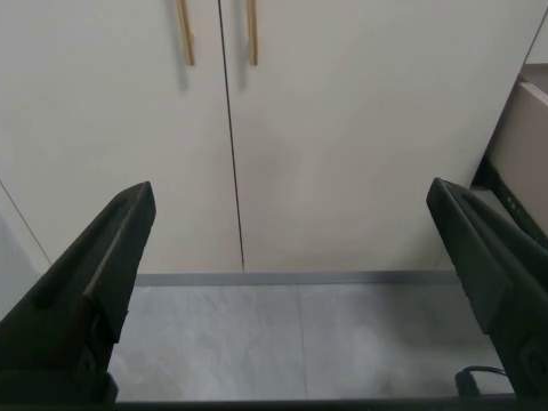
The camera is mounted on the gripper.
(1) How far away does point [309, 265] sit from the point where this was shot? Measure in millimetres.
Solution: 705 millimeters
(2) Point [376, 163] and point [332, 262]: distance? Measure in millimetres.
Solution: 228 millimeters
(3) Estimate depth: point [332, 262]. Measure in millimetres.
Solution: 701 millimeters
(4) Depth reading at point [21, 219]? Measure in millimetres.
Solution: 593 millimeters
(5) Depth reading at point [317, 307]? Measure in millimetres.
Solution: 784 millimeters
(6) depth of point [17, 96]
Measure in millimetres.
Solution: 457 millimeters
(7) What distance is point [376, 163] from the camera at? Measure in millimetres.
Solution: 551 millimeters
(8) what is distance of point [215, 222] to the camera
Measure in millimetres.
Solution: 620 millimeters
